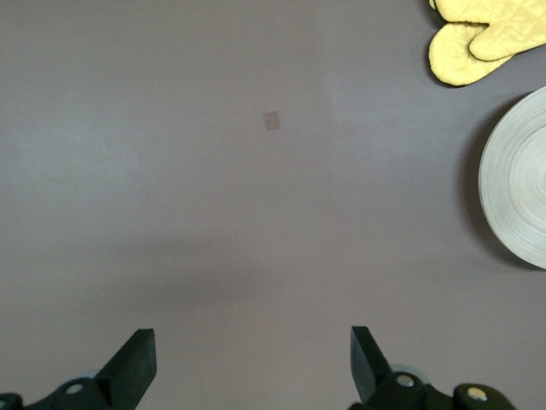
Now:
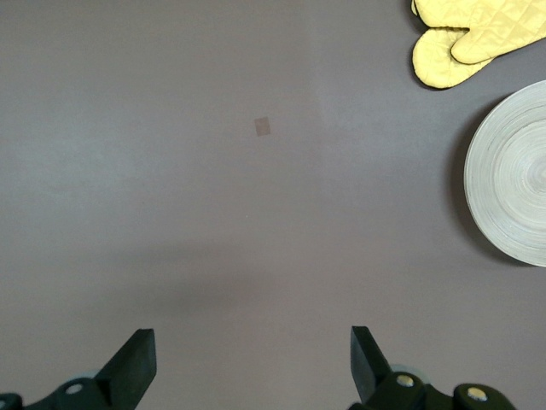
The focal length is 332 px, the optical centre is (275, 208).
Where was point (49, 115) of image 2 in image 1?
[52, 104]
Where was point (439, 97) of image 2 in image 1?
[455, 95]
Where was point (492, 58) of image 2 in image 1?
[512, 55]
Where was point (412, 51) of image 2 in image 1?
[428, 46]
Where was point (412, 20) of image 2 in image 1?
[429, 15]
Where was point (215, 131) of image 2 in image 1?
[223, 125]
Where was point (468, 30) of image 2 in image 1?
[488, 25]
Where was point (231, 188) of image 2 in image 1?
[238, 183]
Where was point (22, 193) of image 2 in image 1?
[23, 184]
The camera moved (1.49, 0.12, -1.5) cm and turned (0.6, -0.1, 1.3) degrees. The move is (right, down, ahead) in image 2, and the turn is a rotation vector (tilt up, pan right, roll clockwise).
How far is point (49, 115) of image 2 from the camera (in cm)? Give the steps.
Same point in image 1: (52, 104)
Lens distortion: small
Corrected for the turn = (52, 104) rotated by (-0.6, 0.1, -1.3) degrees = (51, 113)
Disparity in x = 51 - 49 = 2 px, too small to triangulate
Depth by eye ~ 58.7 cm
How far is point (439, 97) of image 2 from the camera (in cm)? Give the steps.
Same point in image 1: (455, 95)
Lens distortion: small
Corrected for the turn = (455, 95) rotated by (-0.6, 0.1, -1.3) degrees = (453, 95)
Disparity in x = 453 - 439 = 14 px
Pixels from centre = 453 - 275 = 178 px
Depth = (focal length * move right - pixels from centre * move ahead) / disparity = (332 * 1.49 - 178 * (-1.5)) / 14 = (494.68 - (-267)) / 14 = 761.68 / 14 = 54.4 cm
